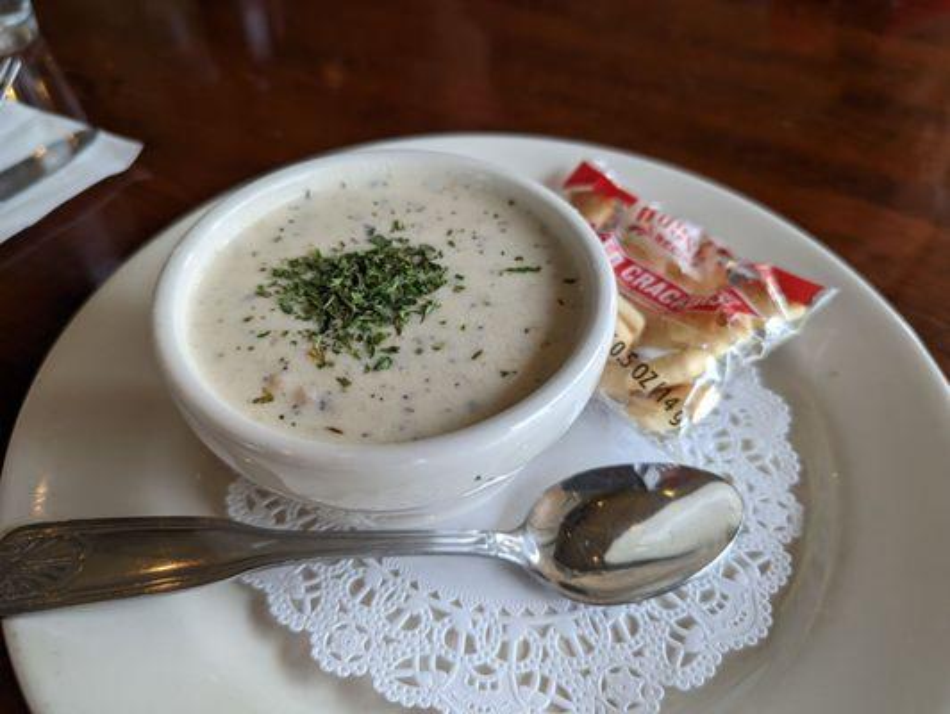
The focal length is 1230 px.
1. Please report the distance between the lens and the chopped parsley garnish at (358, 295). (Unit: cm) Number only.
29.8
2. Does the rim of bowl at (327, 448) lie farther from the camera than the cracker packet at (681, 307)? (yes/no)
No.
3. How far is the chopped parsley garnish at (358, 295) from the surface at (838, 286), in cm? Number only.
13.7
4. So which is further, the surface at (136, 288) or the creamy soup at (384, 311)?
surface at (136, 288)
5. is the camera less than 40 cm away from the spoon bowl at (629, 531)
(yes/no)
Yes.
